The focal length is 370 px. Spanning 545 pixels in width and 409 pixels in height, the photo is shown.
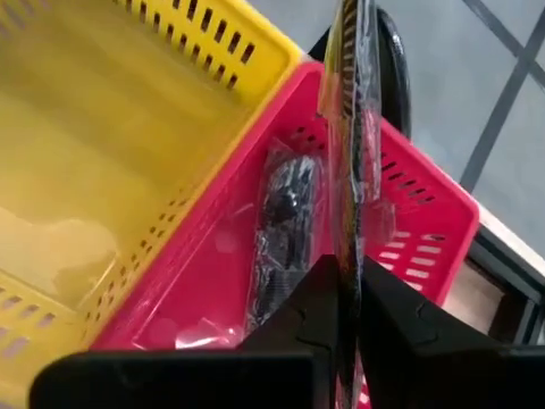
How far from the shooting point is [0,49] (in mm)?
165

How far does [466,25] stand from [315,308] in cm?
171.2

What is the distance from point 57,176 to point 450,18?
63.84 inches

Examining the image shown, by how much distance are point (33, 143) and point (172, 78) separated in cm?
6.5

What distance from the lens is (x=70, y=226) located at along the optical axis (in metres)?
0.169

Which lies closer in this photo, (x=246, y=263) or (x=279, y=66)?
(x=279, y=66)

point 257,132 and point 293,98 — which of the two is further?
point 293,98

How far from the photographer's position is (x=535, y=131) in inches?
57.76

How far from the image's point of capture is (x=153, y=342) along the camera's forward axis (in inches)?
6.83

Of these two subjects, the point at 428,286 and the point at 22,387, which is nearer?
the point at 22,387

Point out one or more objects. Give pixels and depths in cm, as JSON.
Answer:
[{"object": "pink bin", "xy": [420, 205], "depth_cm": 18.2}]

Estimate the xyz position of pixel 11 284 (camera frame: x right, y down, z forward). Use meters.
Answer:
(-0.104, 0.032, 0.159)

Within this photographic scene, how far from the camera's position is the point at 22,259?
6.40 inches

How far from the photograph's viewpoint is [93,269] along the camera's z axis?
169 mm

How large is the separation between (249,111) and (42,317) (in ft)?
0.394

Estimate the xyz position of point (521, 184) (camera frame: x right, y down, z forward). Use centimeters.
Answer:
(103.1, -8.2, 140.7)

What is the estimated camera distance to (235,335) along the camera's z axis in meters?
0.185

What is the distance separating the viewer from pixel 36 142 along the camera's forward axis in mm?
168
